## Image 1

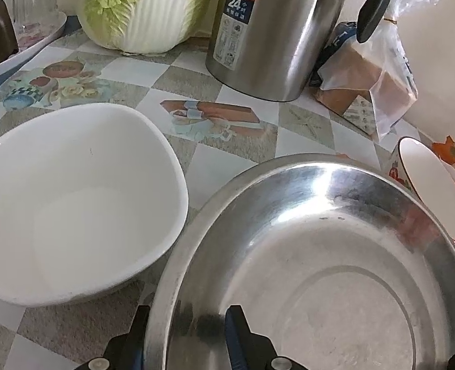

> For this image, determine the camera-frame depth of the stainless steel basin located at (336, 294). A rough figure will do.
Approximately 15 cm.
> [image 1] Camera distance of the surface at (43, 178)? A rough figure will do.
Approximately 15 cm.
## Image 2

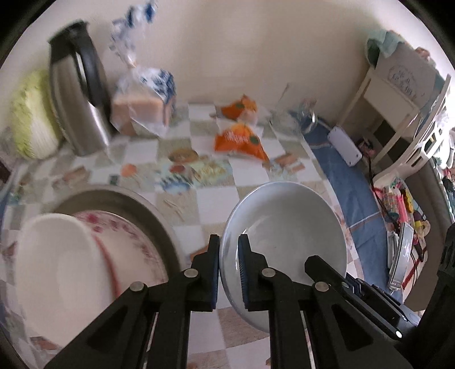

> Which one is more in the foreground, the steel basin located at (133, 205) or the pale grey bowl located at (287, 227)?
The pale grey bowl.
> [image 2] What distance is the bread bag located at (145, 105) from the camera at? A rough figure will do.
Approximately 25 cm.
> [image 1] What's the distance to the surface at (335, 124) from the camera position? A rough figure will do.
Approximately 31 cm.
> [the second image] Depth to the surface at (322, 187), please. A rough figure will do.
Approximately 33 cm.
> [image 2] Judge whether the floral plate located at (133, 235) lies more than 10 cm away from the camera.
Yep.
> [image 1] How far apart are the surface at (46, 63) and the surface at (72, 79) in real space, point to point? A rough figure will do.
Approximately 7 cm.
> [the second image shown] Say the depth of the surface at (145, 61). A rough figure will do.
Approximately 27 cm.
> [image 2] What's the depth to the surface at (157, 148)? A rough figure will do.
Approximately 31 cm.
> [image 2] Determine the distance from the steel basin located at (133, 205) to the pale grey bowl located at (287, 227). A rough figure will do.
Approximately 17 cm.
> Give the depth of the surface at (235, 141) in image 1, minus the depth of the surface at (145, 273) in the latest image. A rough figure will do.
7 cm.
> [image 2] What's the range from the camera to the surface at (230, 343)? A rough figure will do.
Approximately 17 cm.
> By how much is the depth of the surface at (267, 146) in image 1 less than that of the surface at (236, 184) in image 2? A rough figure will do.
5 cm.
